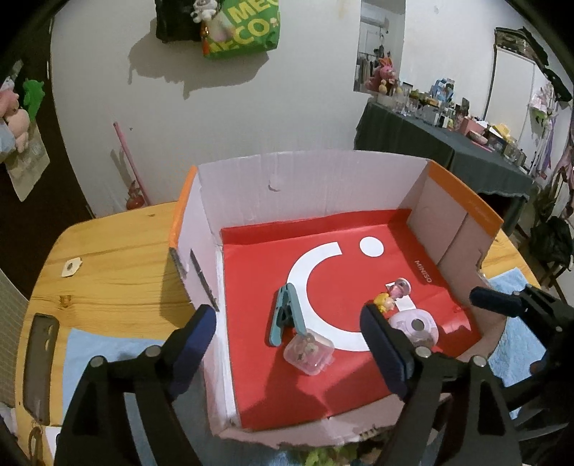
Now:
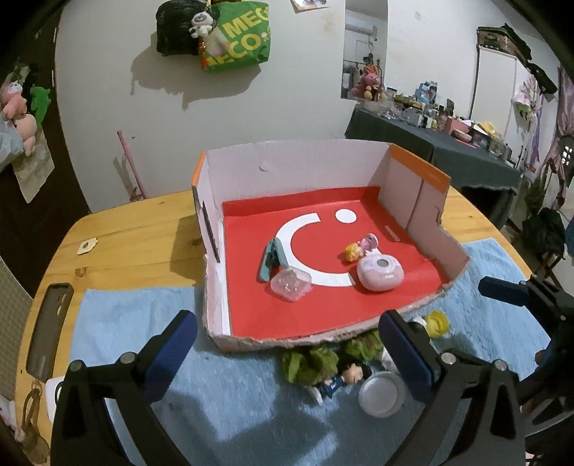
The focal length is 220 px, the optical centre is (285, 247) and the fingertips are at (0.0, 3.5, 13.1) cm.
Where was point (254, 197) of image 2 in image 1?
[262, 222]
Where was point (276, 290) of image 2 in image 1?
[290, 361]
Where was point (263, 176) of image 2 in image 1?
[272, 196]
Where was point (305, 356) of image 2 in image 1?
[326, 450]
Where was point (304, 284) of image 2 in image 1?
[324, 354]
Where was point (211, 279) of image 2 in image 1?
[209, 350]
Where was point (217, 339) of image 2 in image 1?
[220, 437]
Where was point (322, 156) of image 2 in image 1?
[348, 172]
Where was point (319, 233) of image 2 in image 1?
[340, 272]
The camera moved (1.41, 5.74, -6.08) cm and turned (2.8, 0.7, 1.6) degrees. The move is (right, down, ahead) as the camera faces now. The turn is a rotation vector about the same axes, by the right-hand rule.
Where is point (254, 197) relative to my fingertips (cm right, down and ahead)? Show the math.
In image 1: (262, 222)
Lens distortion: small
Corrected for the turn = (262, 222) rotated by (-2.8, -0.7, -1.6) degrees = (259, 233)
Disparity in y = 233 - 197 = 36 px
Pixels from centre = 233 - 247 = -14 px
Depth = (focal length · move down - pixels from centre · move ahead) / disparity = (220 · 5.74 - (-14) · (-6.08)) / 36 = (1262.8 - 85.12) / 36 = 1177.68 / 36 = 32.7 cm
Right of the camera ≈ -4.7 cm
Down from the camera ≈ -7.5 cm
From the fingertips = (right, down, depth) - fingertips = (-4.7, -7.5, 32.7) - (0.0, 3.5, 13.1) = (-4.7, -11.0, 19.6) cm
Between the fingers? no
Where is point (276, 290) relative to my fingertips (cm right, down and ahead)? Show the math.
In image 1: (290, 361)
Lens distortion: too large to triangulate
Estimated depth ≈ 21.6 cm
Right of the camera = (x - centre x) · depth / focal length = (276 - 285) · 21.6 / 220 = -0.9 cm
Down from the camera = (y - centre y) · depth / focal length = (290 - 247) · 21.6 / 220 = 4.2 cm
From the fingertips = (right, down, depth) - fingertips = (-0.9, 4.2, 21.6) - (0.0, 3.5, 13.1) = (-0.9, 0.7, 8.5) cm
Between the fingers? no
